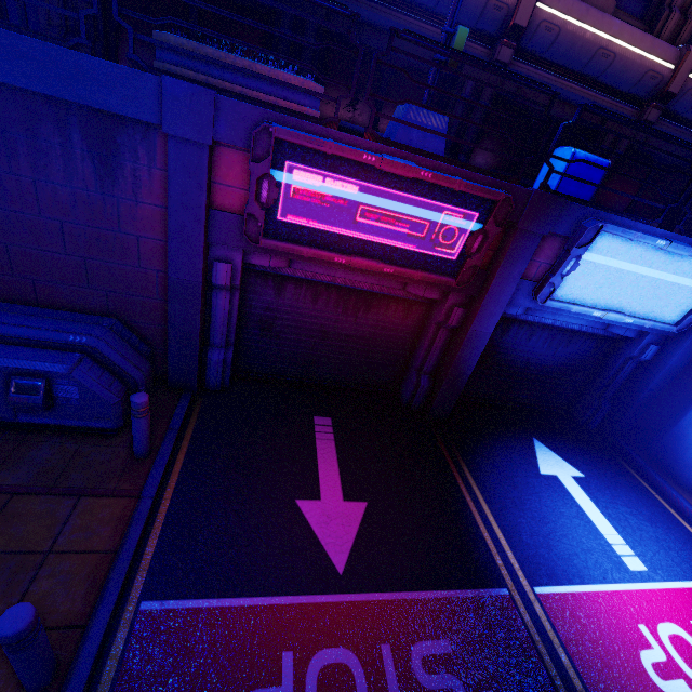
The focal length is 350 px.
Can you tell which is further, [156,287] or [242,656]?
[156,287]

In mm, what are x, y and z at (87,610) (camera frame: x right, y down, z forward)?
(-2564, 2618, 3426)

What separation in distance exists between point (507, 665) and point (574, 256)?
5.85 m

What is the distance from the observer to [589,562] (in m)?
5.61

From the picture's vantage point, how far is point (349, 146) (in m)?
4.47

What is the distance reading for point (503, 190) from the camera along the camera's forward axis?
5.11m

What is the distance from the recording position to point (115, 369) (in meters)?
4.99

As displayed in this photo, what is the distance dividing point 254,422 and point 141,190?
4093mm

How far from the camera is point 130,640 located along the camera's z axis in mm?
3461

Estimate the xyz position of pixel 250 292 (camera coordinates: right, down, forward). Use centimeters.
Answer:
(-181, -101, 654)

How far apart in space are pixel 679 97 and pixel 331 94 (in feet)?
32.6

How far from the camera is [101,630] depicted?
332cm

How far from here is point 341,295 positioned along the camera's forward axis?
6832mm

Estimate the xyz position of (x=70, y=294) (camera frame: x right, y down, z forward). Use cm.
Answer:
(-439, -82, 552)

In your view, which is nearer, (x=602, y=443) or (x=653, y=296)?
(x=653, y=296)

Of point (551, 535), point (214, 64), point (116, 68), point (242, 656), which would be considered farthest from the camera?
point (551, 535)

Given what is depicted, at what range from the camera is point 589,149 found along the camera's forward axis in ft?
36.4

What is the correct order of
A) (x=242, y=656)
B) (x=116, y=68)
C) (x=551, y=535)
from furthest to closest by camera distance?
1. (x=551, y=535)
2. (x=116, y=68)
3. (x=242, y=656)

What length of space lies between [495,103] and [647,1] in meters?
4.55

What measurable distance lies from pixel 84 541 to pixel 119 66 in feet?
17.9

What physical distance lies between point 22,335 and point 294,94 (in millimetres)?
4899

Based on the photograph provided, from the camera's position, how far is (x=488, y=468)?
6898 millimetres
